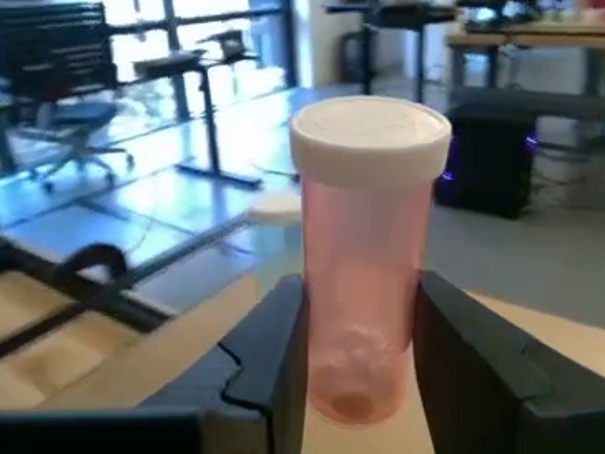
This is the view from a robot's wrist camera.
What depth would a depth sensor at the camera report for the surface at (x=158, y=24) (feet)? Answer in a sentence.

The distance from the camera to the surface at (x=158, y=24) is 13.9 ft.

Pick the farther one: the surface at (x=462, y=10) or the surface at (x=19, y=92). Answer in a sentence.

Comparing the surface at (x=19, y=92) and the surface at (x=462, y=10), the more distant object is the surface at (x=462, y=10).

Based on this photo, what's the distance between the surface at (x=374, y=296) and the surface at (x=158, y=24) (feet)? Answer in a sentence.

As the crow flies, the surface at (x=374, y=296) to the surface at (x=158, y=24) is 15.1 ft.

